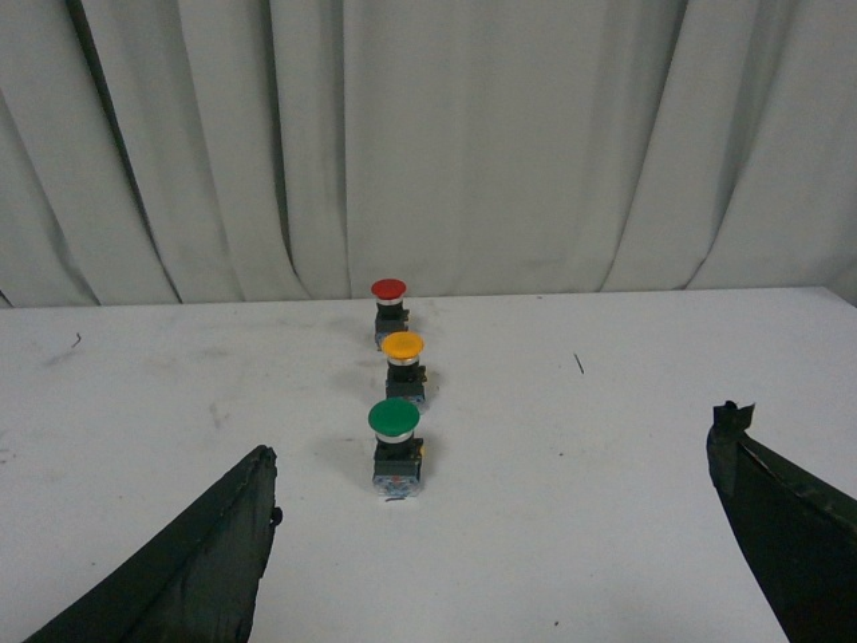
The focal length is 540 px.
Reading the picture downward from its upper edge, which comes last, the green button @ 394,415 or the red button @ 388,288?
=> the green button
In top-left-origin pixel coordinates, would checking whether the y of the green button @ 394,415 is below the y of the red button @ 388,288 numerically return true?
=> no
